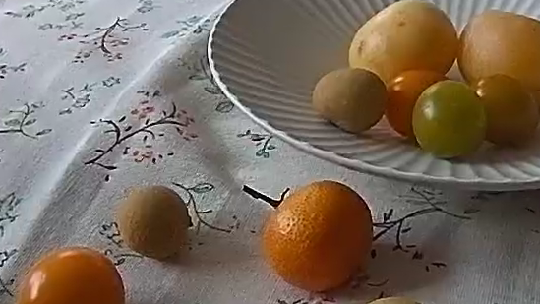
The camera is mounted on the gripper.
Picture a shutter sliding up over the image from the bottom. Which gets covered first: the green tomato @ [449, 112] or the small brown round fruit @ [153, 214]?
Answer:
the small brown round fruit
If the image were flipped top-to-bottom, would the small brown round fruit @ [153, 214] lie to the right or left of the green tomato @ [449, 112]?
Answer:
left
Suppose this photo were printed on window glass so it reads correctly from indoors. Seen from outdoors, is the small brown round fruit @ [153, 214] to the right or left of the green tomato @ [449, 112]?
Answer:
right
